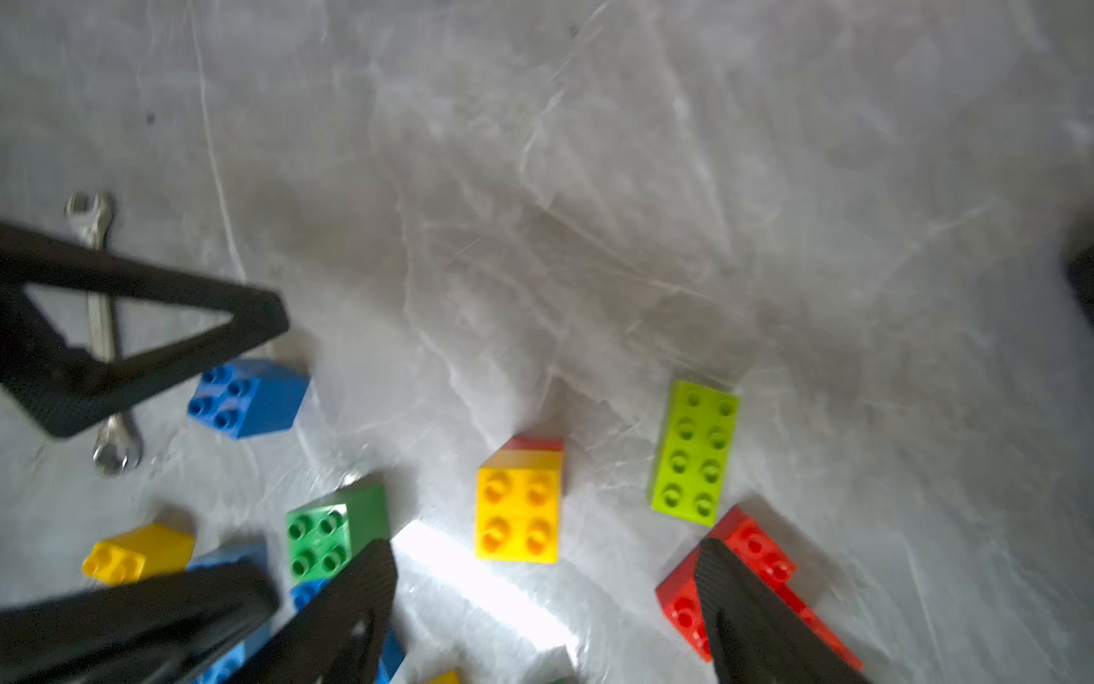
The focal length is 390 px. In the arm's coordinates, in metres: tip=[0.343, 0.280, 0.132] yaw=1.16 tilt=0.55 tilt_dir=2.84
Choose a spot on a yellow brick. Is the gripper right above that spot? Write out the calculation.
Yellow brick: at (518, 476)
Going straight down, the gripper lands at: (555, 496)
Error right in the picture ≈ -0.014 m
Error up in the picture ≈ 0.006 m
Picture right, in the arm's axes = (cos(yaw), sin(yaw)) = (cos(1.16), sin(1.16)) = (0.399, 0.917)
Picture up, in the arm's axes = (-sin(yaw), cos(yaw)) = (-0.917, 0.399)
Move = error right · picture right + error up · picture up = -0.014 · (0.399, 0.917) + 0.006 · (-0.917, 0.399) = (-0.011, -0.010) m
Goal = tip + move = (0.343, 0.280) + (-0.011, -0.010) = (0.332, 0.270) m
Length of the move = √((-0.011)² + (-0.010)²) = 0.015 m
Lined up (within 0.02 m)? 0.015 < 0.02, so yes
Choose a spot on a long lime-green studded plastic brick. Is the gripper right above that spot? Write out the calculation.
Long lime-green studded plastic brick: at (701, 421)
Going straight down, the gripper lands at: (555, 496)
Error right in the picture ≈ 0.073 m
Error up in the picture ≈ 0.021 m
Picture right, in the arm's axes = (cos(yaw), sin(yaw)) = (cos(1.16), sin(1.16)) = (0.399, 0.917)
Picture up, in the arm's axes = (-sin(yaw), cos(yaw)) = (-0.917, 0.399)
Move = error right · picture right + error up · picture up = 0.073 · (0.399, 0.917) + 0.021 · (-0.917, 0.399) = (0.010, 0.075) m
Goal = tip + move = (0.343, 0.280) + (0.010, 0.075) = (0.353, 0.355) m
Length of the move = √(0.010² + 0.075²) = 0.076 m
Lined up (within 0.02 m)? 0.076 ≥ 0.02, so no
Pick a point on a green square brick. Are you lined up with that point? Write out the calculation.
Green square brick: at (332, 528)
Going straight down, the gripper lands at: (555, 496)
Error right in the picture ≈ -0.111 m
Error up in the picture ≈ -0.029 m
Picture right, in the arm's axes = (cos(yaw), sin(yaw)) = (cos(1.16), sin(1.16)) = (0.399, 0.917)
Picture up, in the arm's axes = (-sin(yaw), cos(yaw)) = (-0.917, 0.399)
Move = error right · picture right + error up · picture up = -0.111 · (0.399, 0.917) + (-0.029) · (-0.917, 0.399) = (-0.018, -0.113) m
Goal = tip + move = (0.343, 0.280) + (-0.018, -0.113) = (0.325, 0.167) m
Length of the move = √((-0.018)² + (-0.113)²) = 0.114 m
Lined up (within 0.02 m)? 0.114 ≥ 0.02, so no
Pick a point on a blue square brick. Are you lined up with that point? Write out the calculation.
Blue square brick: at (248, 395)
Going straight down, the gripper lands at: (555, 496)
Error right in the picture ≈ -0.161 m
Error up in the picture ≈ 0.030 m
Picture right, in the arm's axes = (cos(yaw), sin(yaw)) = (cos(1.16), sin(1.16)) = (0.399, 0.917)
Picture up, in the arm's axes = (-sin(yaw), cos(yaw)) = (-0.917, 0.399)
Move = error right · picture right + error up · picture up = -0.161 · (0.399, 0.917) + 0.030 · (-0.917, 0.399) = (-0.092, -0.136) m
Goal = tip + move = (0.343, 0.280) + (-0.092, -0.136) = (0.251, 0.144) m
Length of the move = √((-0.092)² + (-0.136)²) = 0.164 m
Lined up (within 0.02 m)? 0.164 ≥ 0.02, so no
